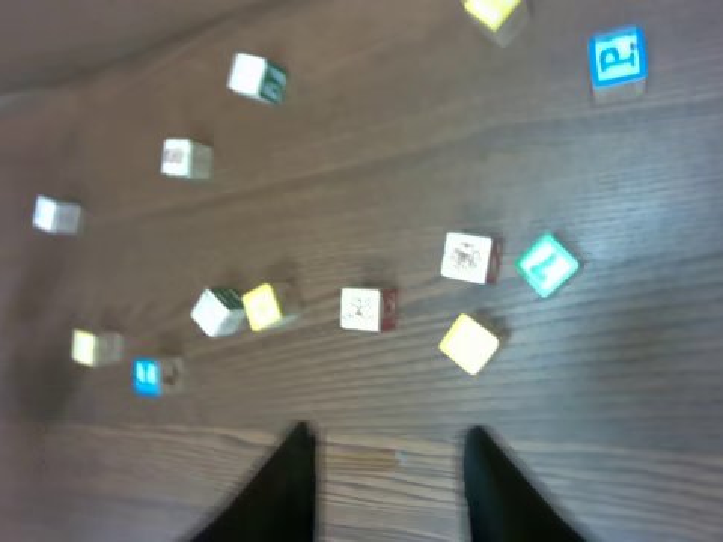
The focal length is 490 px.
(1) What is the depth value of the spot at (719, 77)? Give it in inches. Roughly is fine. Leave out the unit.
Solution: 11
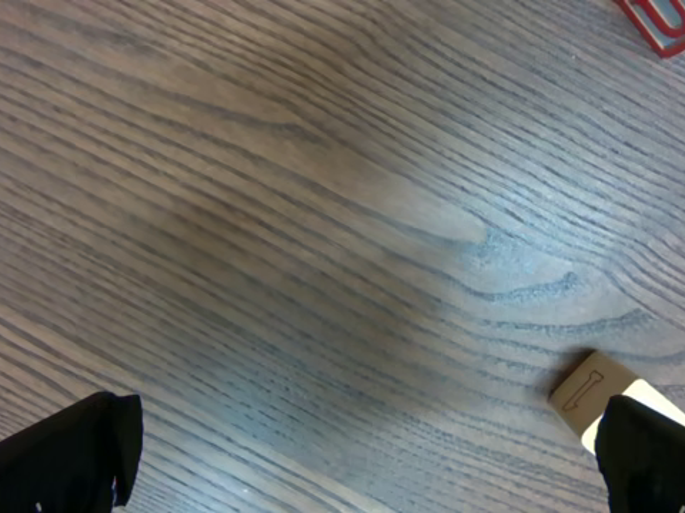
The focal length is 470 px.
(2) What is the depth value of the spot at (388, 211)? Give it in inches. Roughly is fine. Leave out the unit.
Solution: 7
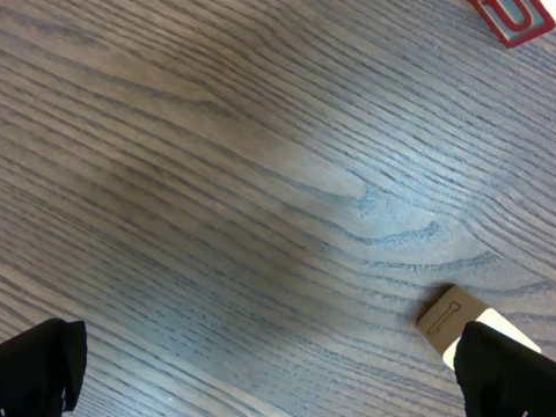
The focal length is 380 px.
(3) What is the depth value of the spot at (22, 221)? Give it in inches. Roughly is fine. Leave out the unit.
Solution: 7
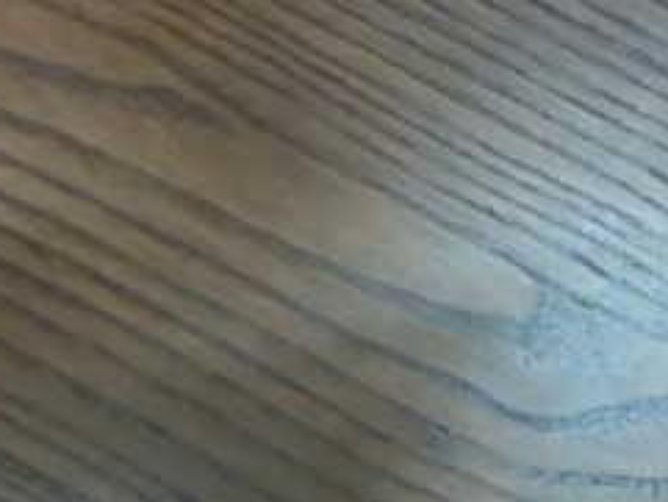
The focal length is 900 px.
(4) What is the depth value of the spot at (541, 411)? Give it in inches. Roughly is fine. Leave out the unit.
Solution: 7
